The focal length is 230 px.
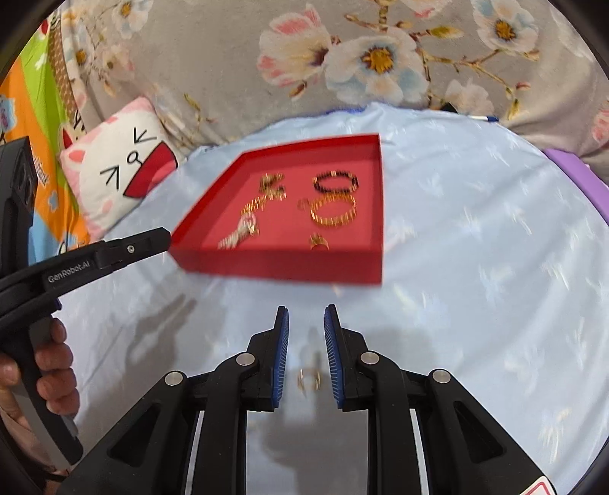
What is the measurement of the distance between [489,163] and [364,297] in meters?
0.324

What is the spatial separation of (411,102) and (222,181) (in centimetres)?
44.4

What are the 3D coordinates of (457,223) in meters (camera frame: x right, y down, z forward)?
(0.169, -0.036, 0.222)

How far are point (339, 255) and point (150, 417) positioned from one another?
159mm

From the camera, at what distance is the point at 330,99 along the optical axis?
18.05 inches

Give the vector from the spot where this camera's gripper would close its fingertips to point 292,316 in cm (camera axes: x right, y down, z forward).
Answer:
(-1.3, 1.7, 7.3)

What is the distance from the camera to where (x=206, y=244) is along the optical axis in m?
0.305

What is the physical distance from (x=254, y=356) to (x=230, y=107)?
62.3 cm

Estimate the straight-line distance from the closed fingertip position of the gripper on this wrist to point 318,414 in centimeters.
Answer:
7.7

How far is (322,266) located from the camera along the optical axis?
19.5cm

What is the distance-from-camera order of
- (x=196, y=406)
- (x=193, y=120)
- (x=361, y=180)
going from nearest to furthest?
1. (x=196, y=406)
2. (x=361, y=180)
3. (x=193, y=120)

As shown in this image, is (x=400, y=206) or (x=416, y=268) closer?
(x=416, y=268)

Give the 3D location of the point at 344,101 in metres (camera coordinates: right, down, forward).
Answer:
(0.088, -0.359, 0.456)

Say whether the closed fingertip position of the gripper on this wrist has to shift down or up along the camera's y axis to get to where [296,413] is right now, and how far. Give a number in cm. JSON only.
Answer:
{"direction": "down", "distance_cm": 7.8}

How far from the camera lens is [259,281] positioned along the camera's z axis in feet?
0.778

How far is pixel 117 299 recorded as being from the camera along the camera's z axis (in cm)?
27.9

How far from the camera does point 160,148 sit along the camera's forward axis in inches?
20.24

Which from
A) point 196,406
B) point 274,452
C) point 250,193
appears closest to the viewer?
point 196,406

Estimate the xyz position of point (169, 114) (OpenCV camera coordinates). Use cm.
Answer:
(-40.9, -42.6, 52.6)

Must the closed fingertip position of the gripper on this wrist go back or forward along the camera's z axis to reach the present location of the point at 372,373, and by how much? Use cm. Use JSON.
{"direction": "back", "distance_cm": 5.7}

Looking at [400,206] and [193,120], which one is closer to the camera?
[400,206]

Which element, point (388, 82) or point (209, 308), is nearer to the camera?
point (209, 308)

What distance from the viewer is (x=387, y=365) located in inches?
2.95

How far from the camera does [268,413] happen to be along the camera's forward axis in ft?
0.481

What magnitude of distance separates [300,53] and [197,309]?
1.683 feet

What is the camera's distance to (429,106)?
1.344 feet
